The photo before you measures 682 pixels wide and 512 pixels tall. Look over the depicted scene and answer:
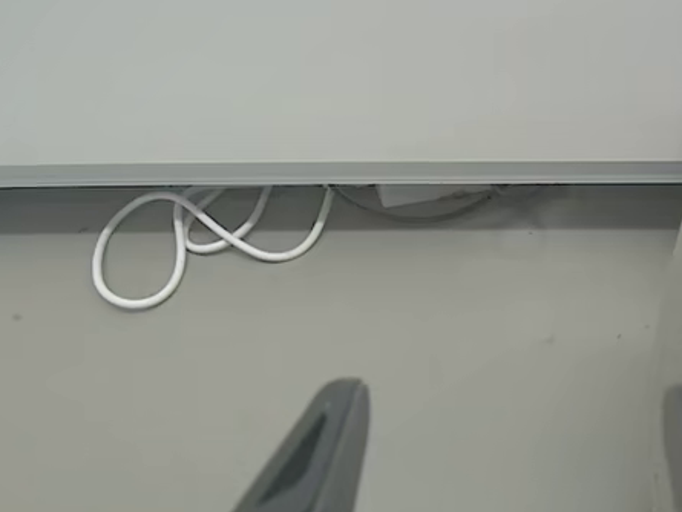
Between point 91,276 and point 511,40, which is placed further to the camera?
point 91,276

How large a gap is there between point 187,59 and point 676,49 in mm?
355

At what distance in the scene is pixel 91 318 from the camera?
25.82 inches

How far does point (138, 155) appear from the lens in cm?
67.1

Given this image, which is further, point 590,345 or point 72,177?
point 72,177

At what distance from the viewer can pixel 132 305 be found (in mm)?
655

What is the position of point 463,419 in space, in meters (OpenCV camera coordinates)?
(0.082, 0.111, 0.506)

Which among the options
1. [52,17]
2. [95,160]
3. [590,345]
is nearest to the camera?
[590,345]

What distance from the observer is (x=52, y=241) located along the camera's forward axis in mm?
749

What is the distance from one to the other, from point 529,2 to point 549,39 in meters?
0.029

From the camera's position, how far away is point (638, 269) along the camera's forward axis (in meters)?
0.598

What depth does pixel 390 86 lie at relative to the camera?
0.589m

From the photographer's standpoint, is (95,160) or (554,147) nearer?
(554,147)

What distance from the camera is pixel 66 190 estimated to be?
817mm

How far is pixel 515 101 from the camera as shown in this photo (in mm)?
575

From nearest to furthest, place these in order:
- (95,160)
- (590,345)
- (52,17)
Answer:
(590,345) < (52,17) < (95,160)

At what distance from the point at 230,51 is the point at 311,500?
1.801 feet

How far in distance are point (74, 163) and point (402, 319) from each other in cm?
29.8

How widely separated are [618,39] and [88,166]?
0.433 metres

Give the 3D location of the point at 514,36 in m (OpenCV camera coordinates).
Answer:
(0.123, -0.156, 0.546)

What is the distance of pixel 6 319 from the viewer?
669mm

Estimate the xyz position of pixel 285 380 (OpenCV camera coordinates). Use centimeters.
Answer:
(-4.0, 9.1, 56.4)

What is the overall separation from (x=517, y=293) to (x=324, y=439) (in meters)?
0.524
